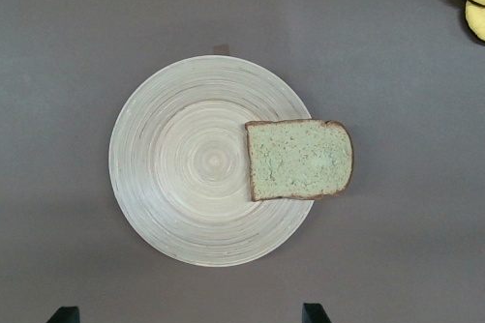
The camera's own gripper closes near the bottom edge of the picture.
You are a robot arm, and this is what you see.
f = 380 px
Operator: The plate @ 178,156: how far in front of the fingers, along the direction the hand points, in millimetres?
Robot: Around 401mm to go.
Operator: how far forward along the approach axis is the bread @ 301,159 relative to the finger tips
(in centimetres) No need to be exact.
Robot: Roughly 35cm.
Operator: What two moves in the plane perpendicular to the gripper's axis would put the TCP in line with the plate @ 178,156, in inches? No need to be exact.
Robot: Move 2in left and 2in up.
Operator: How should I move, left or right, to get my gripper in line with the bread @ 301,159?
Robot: Easy: right.
